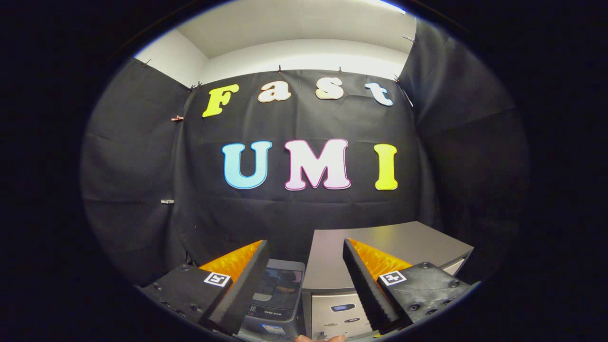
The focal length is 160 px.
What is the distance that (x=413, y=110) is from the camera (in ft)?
1.553

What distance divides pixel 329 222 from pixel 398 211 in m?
0.240

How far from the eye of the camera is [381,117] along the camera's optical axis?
0.474 metres

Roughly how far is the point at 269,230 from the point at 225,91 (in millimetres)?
630

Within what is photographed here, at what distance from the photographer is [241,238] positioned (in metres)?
0.443

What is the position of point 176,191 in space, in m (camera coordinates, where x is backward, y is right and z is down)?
(-0.450, -0.523, 0.065)

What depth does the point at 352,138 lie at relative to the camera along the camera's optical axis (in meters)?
0.471

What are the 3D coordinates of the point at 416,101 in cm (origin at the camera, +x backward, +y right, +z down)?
(-45.5, 45.2, -36.1)

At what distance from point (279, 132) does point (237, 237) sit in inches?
16.46

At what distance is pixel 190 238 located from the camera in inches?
17.26

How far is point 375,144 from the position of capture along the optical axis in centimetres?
46.9

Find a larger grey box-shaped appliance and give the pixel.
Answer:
(389, 242)

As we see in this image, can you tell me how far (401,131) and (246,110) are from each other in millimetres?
557

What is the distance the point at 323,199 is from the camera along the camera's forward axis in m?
0.454

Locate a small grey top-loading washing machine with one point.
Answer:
(278, 292)

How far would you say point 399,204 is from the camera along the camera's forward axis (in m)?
0.451
